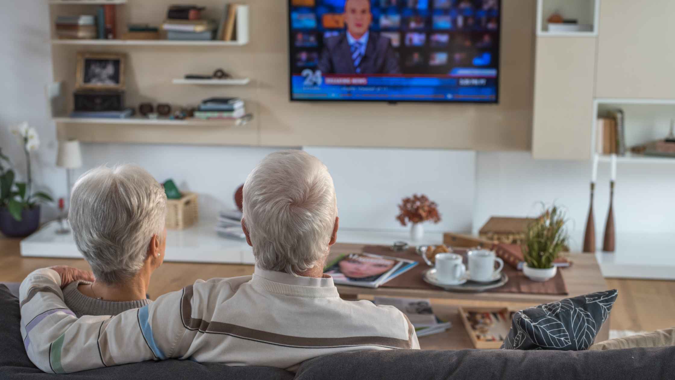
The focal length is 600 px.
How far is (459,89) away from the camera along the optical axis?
3.89 metres

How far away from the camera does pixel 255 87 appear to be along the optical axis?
4168 millimetres

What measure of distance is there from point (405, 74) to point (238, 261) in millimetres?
1653

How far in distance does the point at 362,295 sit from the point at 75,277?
124 centimetres

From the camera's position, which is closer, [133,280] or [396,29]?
[133,280]

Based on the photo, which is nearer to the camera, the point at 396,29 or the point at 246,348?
the point at 246,348

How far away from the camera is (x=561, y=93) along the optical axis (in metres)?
3.63

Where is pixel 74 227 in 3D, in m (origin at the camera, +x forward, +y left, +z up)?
(1.39, 0.61, -0.09)

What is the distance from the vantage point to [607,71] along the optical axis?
11.7ft

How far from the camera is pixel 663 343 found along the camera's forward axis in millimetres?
1195

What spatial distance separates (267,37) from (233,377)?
331cm

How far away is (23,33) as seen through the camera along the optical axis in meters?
4.38

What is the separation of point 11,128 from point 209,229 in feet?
5.15

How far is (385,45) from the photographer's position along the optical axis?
3.88 meters

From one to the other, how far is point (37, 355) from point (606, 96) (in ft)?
11.2

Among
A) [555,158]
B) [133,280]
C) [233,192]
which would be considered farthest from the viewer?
[233,192]

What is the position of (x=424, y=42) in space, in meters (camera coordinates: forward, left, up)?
(3.86, -0.56, 0.95)

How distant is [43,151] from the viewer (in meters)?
4.55

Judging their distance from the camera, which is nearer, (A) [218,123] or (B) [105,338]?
(B) [105,338]

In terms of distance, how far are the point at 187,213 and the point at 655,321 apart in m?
3.03

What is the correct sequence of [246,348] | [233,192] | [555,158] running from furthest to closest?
[233,192] → [555,158] → [246,348]

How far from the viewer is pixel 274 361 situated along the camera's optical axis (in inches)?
44.5

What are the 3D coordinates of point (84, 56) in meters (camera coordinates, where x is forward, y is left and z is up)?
(4.24, 1.80, 0.95)
